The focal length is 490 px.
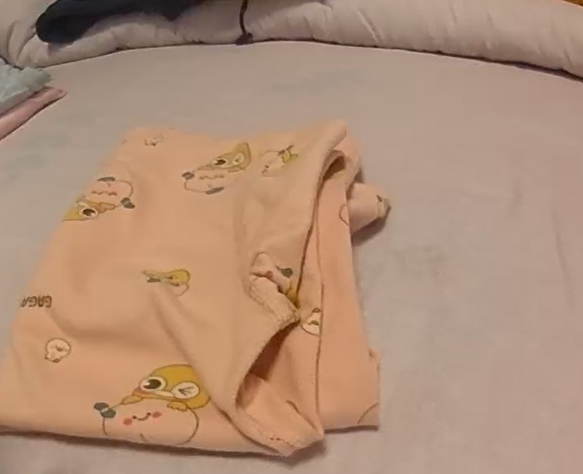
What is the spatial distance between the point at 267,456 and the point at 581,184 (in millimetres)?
296

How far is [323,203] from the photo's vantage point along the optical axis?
0.23 m

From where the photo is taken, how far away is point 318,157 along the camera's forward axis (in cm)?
24.3

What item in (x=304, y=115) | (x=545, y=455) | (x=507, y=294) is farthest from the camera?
(x=304, y=115)

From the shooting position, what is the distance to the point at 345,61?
0.53m

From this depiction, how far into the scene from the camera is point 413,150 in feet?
1.17

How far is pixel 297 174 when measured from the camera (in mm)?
234

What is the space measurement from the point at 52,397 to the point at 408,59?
49.5cm

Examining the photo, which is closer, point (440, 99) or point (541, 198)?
point (541, 198)

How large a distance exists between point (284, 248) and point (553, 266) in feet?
0.53

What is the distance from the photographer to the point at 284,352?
18.3 cm

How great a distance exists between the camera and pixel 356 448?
178 millimetres

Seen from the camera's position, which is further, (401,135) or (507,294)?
(401,135)

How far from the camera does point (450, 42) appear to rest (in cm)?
51.8

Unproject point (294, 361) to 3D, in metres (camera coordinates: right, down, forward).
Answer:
(0.001, 0.046, 0.180)

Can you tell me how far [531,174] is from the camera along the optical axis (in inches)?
12.90

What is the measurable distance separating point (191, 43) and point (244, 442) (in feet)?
2.04

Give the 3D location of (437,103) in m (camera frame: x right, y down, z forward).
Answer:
(0.134, -0.126, 0.425)

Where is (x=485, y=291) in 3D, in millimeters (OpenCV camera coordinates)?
(101, 22, 241)

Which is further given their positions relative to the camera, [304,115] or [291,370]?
[304,115]

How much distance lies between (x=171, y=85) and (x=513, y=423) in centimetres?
48.6

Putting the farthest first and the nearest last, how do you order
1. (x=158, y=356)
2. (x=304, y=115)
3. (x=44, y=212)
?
1. (x=304, y=115)
2. (x=44, y=212)
3. (x=158, y=356)

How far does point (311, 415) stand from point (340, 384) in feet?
0.06
